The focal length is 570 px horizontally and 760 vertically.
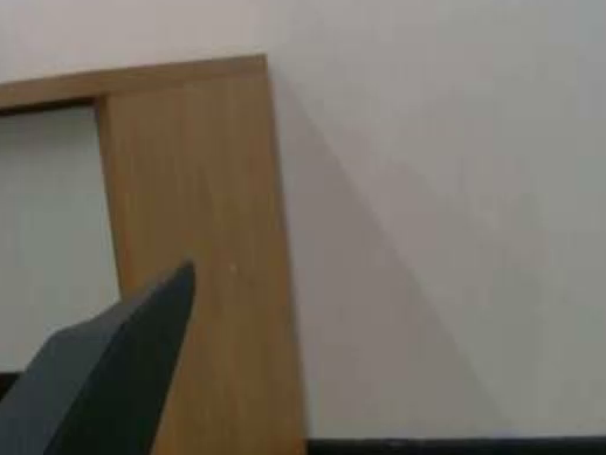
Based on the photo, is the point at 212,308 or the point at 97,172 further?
the point at 212,308

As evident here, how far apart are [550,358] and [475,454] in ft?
0.451

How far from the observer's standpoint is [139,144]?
0.441m

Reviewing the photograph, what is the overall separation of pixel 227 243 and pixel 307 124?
0.621 ft

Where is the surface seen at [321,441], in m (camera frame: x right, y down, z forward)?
(0.027, 0.220, 0.790)

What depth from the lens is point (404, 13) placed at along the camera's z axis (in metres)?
0.656

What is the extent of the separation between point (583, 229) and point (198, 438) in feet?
1.509

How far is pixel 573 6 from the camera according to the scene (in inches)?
23.64

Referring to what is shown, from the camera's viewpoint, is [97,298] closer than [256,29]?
Yes

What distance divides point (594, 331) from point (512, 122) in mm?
219

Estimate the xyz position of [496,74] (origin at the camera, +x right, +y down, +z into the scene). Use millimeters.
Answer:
(225, -134, 637)

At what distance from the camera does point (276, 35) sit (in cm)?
70.4

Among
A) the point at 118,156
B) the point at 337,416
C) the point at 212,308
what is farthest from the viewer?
the point at 337,416

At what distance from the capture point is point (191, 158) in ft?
1.694

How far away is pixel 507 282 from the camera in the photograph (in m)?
0.676

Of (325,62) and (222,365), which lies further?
(325,62)

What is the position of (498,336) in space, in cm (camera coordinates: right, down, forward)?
(24.6, 10.3, 69.1)

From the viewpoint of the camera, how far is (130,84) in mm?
431

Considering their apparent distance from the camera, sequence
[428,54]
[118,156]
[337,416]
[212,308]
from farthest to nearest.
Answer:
[337,416] → [428,54] → [212,308] → [118,156]

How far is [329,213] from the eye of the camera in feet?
2.381

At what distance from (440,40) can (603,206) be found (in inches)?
9.51

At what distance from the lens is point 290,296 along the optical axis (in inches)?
29.58

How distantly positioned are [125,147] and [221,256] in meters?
0.161
